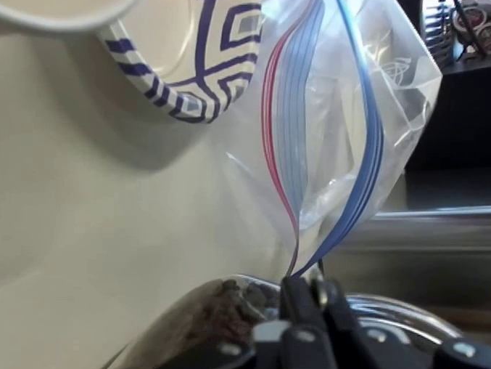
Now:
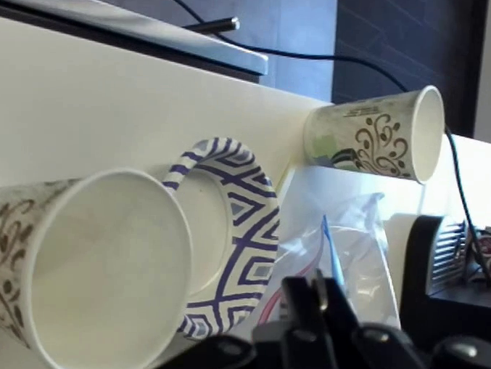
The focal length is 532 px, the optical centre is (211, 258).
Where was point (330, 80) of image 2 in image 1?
out of view
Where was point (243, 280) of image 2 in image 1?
[226, 42]
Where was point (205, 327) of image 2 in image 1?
[197, 102]
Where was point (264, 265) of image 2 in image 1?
[249, 15]
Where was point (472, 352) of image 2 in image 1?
on the gripper
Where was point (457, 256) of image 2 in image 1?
[444, 30]
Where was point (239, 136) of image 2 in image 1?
out of view
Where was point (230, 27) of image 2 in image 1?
out of view
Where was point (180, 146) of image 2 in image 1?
out of view
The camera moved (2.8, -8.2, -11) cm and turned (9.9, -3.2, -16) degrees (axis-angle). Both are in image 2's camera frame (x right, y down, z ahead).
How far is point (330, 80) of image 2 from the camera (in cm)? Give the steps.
In image 1: out of view, so can't triangulate
Depth ~ 231.4 cm
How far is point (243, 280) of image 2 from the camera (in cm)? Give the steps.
In image 1: (226, 42)
Lens distortion: small
Corrected for the turn = (226, 42) rotated by (-9.9, 3.2, 16) degrees = (298, 157)
Disparity in y = 157 - 280 = -123 px
Pixels from centre = 157 - 258 = -101 px
Depth = (focal length * move down - pixels from centre * move ahead) / disparity = (532 * (-8.2) - (-101) * (-11)) / (-123) = (-4362.4 - 1111) / (-123) = -5473.4 / (-123) = 44.5 cm
